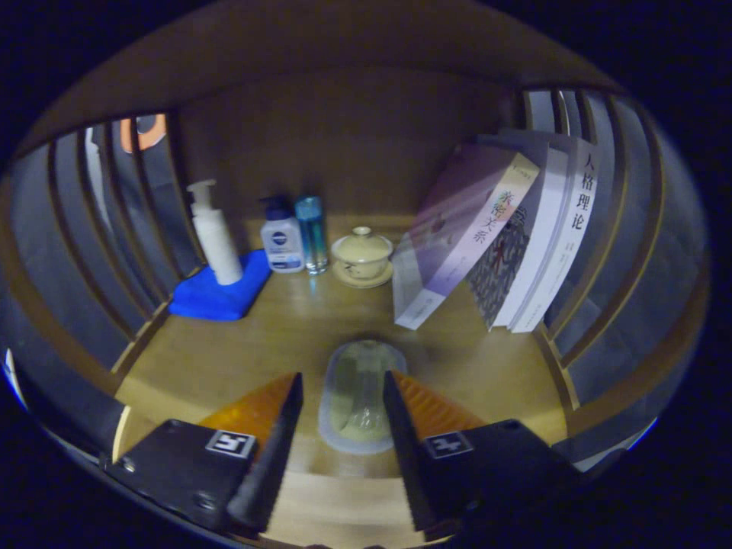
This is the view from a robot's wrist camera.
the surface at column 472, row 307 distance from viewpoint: 30.8 cm
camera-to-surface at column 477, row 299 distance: 31.4 cm
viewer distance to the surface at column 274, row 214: 31.7 cm
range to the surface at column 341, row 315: 30.4 cm
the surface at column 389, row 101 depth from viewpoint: 23.8 cm
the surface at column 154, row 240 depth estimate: 25.7 cm
